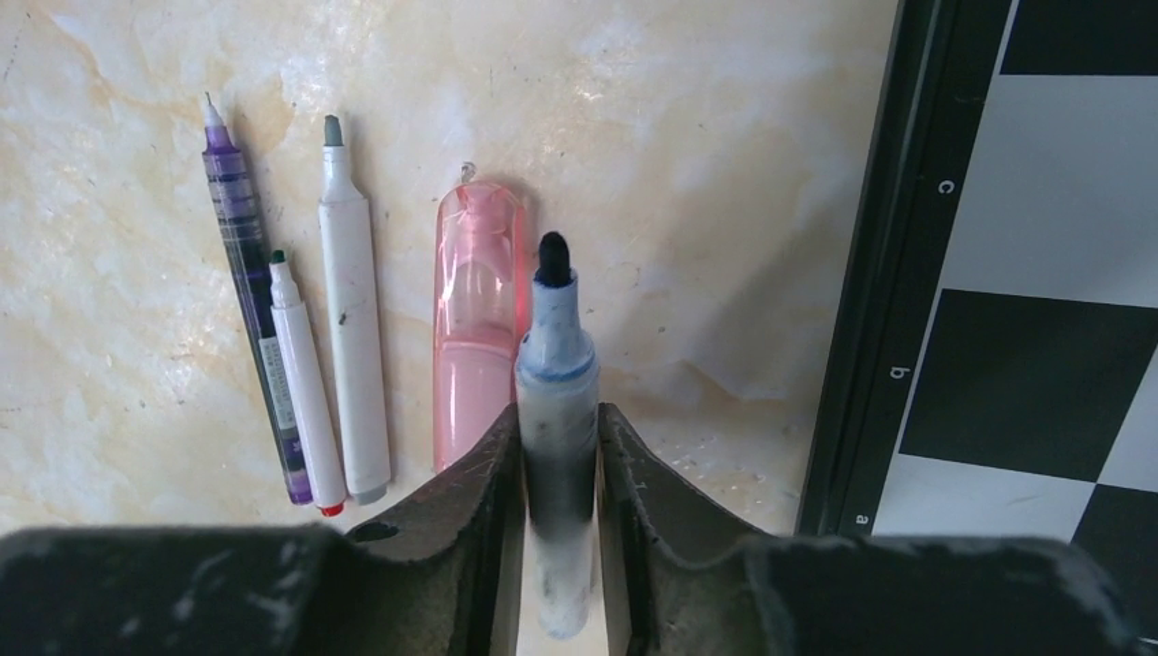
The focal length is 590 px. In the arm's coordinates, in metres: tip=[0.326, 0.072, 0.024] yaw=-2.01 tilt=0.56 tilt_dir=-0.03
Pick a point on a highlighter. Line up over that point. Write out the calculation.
Highlighter: at (479, 253)
Where the gripper would land: (563, 413)
Offset right in the image ≈ -0.020 m
Offset up in the image ≈ 0.039 m
Image right, in the arm's axes = (cos(yaw), sin(yaw)) = (cos(-2.01), sin(-2.01)) = (-0.425, -0.905)
Image up, in the arm's axes = (-sin(yaw), cos(yaw)) = (0.905, -0.425)
Move = offset right * image right + offset up * image up = -0.020 * (-0.425, -0.905) + 0.039 * (0.905, -0.425) = (0.044, 0.002) m
Target = tip + move = (0.326, 0.072) + (0.044, 0.002) = (0.370, 0.074) m
Length of the move = sqrt(0.044^2 + 0.002^2) = 0.044 m
Lined up already (within 0.02 m)? 0.044 >= 0.02, so no
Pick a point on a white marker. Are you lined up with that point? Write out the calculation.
White marker: at (343, 208)
Where the gripper would land: (563, 413)
Offset right in the image ≈ -0.057 m
Offset up in the image ≈ 0.047 m
Image right, in the arm's axes = (cos(yaw), sin(yaw)) = (cos(-2.01), sin(-2.01)) = (-0.425, -0.905)
Image up, in the arm's axes = (-sin(yaw), cos(yaw)) = (0.905, -0.425)
Move = offset right * image right + offset up * image up = -0.057 * (-0.425, -0.905) + 0.047 * (0.905, -0.425) = (0.067, 0.032) m
Target = tip + move = (0.326, 0.072) + (0.067, 0.032) = (0.393, 0.104) m
Length of the move = sqrt(0.067^2 + 0.032^2) = 0.074 m
Lined up (within 0.02 m)? 0.074 >= 0.02, so no
